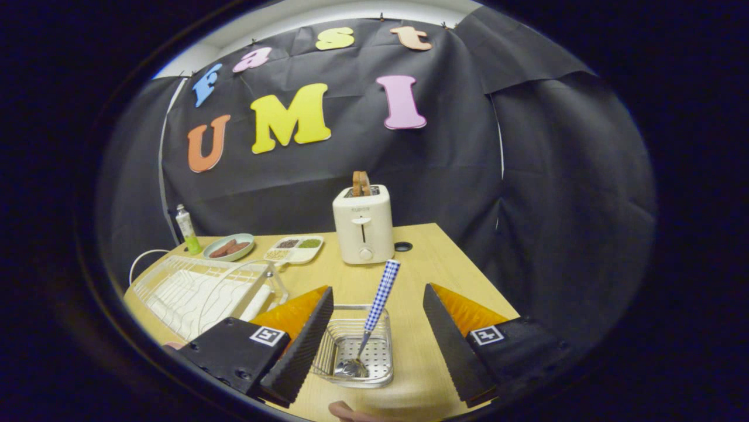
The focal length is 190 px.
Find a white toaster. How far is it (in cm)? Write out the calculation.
Location: (363, 215)
Opposite edges: (336, 228), (392, 221)
Span in the image = sqrt((392 - 336)^2 + (228 - 221)^2) = 56 px
Actual span ≈ 11.3 cm
Depth = focal length * actual span / span in the image = 190 * 11.3 / 56 = 38.3 cm
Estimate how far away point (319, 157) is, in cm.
63.2
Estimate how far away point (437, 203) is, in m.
0.710
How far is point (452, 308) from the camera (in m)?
0.100
